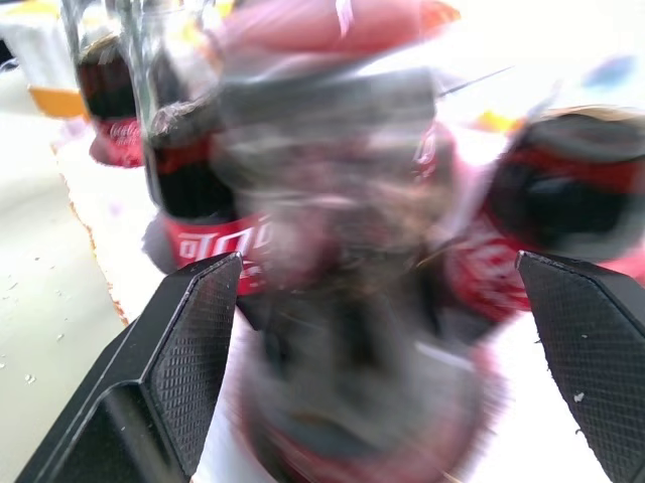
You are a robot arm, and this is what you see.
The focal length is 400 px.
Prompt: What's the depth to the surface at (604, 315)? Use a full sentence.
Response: The distance between the lens and the surface at (604, 315) is 2.8 in.

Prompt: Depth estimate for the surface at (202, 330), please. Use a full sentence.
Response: The surface at (202, 330) has a depth from the camera of 3.0 in.

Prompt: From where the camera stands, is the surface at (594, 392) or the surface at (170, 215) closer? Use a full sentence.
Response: The nearer to the camera, of the surface at (594, 392) and the surface at (170, 215), is the surface at (594, 392).

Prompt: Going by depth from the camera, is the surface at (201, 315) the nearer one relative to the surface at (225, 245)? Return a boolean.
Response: True

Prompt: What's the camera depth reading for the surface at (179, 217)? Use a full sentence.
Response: From where the picture was taken, the surface at (179, 217) is about 4.5 in away.

